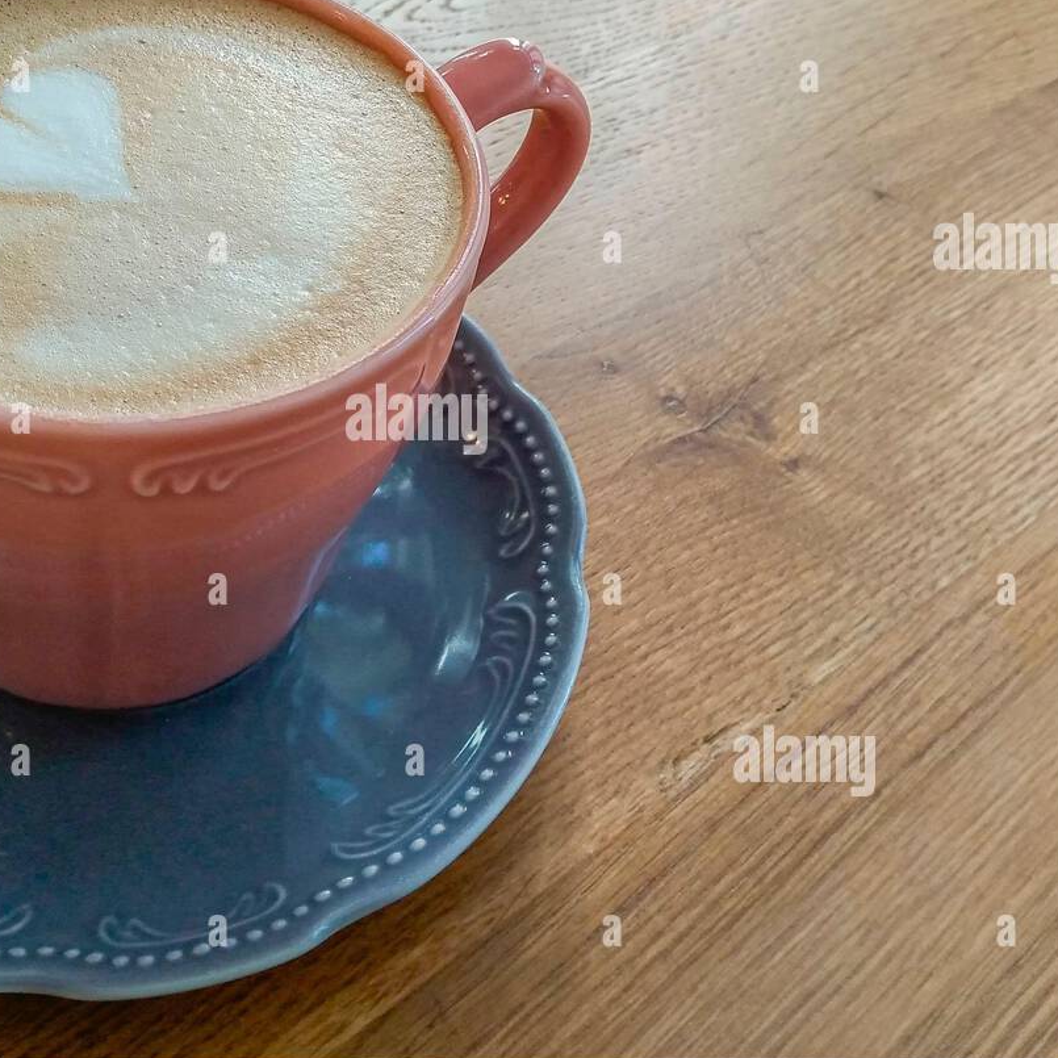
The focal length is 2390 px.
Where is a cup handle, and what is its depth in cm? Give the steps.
Pixel: (540, 147)
Edges: (514, 41), (529, 237)
Size in the image = sqrt((529 - 514)^2 + (237 - 41)^2) = 197 px
True size ≈ 3.0 cm
Distance from the camera = focal length * true size / size in the image = 2390 * 3.0 / 197 = 36.4 cm
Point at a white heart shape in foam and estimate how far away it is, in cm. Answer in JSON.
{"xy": [33, 141], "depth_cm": 33.4}
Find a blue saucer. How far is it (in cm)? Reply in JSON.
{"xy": [107, 793], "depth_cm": 33.7}
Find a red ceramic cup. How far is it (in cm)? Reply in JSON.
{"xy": [125, 488], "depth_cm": 30.1}
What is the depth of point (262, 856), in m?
0.329
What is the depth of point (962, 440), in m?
0.404
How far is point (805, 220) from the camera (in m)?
0.441
